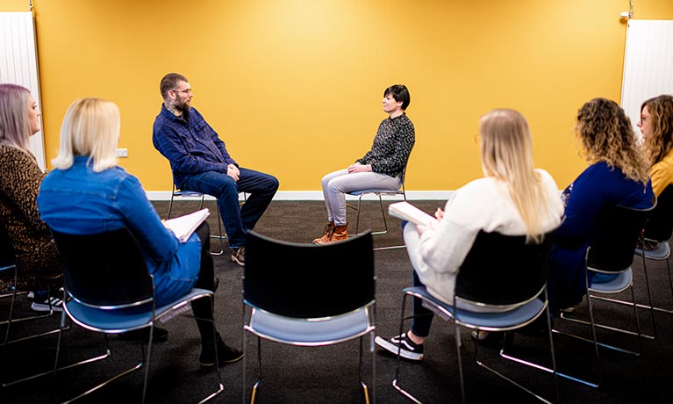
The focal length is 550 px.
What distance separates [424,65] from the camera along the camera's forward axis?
605 cm

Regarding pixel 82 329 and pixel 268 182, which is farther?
pixel 268 182

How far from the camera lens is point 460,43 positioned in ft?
19.7

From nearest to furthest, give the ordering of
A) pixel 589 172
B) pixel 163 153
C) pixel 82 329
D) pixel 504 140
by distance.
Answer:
1. pixel 504 140
2. pixel 589 172
3. pixel 82 329
4. pixel 163 153

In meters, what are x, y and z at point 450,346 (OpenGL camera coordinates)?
(0.57, -0.72, -2.75)

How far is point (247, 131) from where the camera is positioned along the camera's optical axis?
6.16 meters

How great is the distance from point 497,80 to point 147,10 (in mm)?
3850

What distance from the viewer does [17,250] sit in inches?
102

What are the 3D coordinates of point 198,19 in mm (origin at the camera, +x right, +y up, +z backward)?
(-1477, 1952, -5930)

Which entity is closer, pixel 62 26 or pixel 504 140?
pixel 504 140

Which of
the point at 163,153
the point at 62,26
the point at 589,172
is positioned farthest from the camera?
the point at 62,26

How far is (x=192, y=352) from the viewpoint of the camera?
2678 mm

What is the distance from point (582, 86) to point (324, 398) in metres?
5.14

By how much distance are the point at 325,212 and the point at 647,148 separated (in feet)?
10.6

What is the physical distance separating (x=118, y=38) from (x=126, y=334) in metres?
4.16

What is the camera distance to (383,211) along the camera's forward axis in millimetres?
5734

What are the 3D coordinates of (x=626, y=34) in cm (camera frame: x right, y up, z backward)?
(315, 182, -602)

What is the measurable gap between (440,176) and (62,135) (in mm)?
4776

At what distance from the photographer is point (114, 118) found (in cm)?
210

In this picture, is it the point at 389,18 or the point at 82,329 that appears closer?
the point at 82,329

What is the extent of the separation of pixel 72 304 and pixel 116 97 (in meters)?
4.34

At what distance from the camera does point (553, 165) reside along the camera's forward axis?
627 centimetres

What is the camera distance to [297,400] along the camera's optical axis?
229 cm
